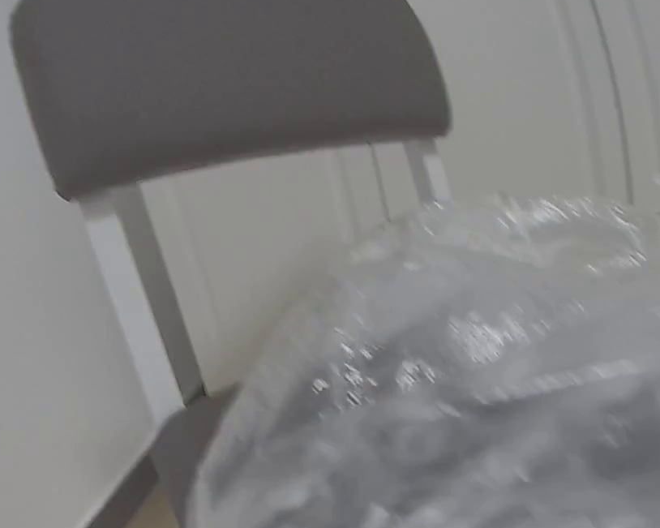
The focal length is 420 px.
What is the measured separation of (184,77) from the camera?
0.294 metres

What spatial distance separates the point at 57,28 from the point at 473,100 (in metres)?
0.570

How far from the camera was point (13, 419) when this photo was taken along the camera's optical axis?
0.522 m

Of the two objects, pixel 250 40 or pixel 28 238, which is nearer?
pixel 250 40

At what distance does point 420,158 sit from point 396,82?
3.31 inches

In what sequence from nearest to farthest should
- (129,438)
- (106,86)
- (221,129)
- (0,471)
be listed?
(106,86) → (221,129) → (0,471) → (129,438)

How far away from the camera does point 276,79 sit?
338mm

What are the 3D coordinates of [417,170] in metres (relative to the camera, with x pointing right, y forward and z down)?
(0.094, 0.474, -0.100)

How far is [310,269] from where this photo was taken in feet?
2.412

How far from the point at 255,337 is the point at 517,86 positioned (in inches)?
23.49

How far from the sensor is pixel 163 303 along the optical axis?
0.816 metres

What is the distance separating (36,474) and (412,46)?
81.0cm

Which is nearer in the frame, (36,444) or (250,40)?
(250,40)

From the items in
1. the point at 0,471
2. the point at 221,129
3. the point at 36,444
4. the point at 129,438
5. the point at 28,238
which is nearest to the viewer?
the point at 221,129

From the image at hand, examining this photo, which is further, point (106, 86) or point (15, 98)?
point (15, 98)

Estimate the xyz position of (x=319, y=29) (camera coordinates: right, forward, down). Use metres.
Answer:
(0.001, 0.370, -0.205)

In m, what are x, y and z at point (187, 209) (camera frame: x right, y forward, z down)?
(-0.241, 0.724, -0.102)

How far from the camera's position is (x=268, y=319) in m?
0.751

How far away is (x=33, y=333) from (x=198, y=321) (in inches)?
12.34

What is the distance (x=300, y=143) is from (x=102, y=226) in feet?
0.564

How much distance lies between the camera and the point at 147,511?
2.477ft

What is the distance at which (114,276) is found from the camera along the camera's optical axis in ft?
0.918

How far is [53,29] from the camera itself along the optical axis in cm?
24.7
